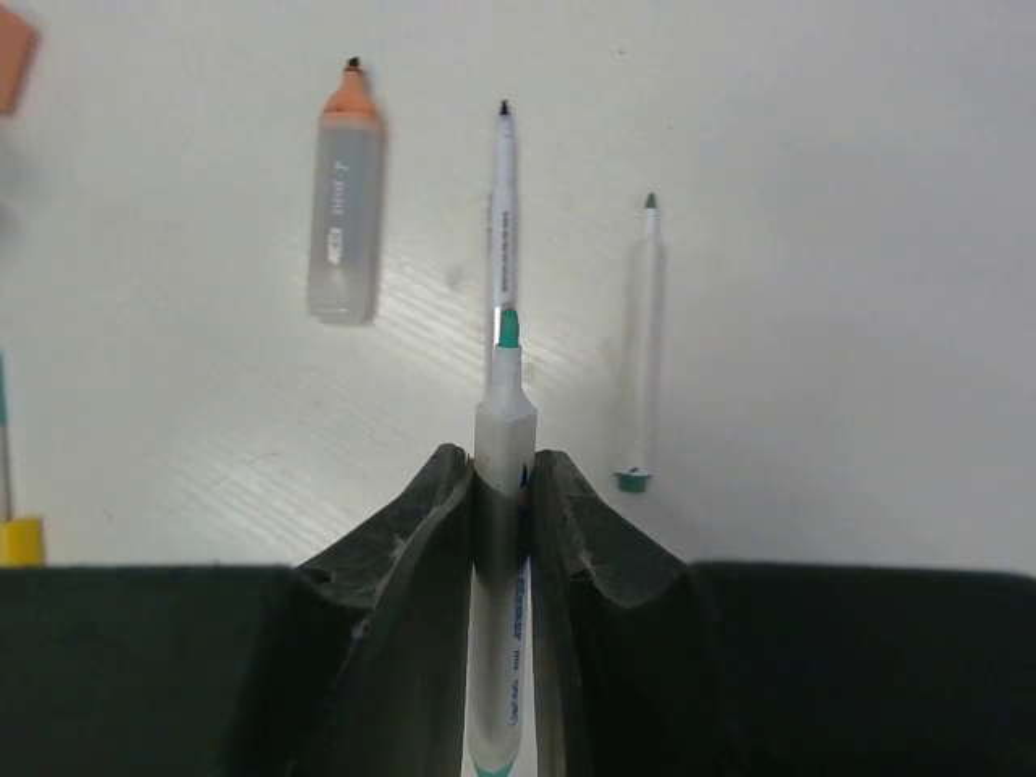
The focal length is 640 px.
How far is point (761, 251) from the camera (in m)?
0.240
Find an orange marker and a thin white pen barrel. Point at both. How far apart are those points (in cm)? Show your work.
Orange marker: at (350, 144), depth ≈ 23.8 cm
Thin white pen barrel: at (645, 290), depth ≈ 23.8 cm
Difference across the image ≈ 12.4 cm
Depth difference = 23.8 - 23.8 = 0.0 cm
Total distance = √(difference across the image² + depth difference²) = √(12.4² + 0.0²) = 12.4 cm
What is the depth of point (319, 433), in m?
0.248
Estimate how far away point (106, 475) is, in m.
0.253
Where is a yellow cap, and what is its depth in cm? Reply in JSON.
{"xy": [29, 543], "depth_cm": 25.0}
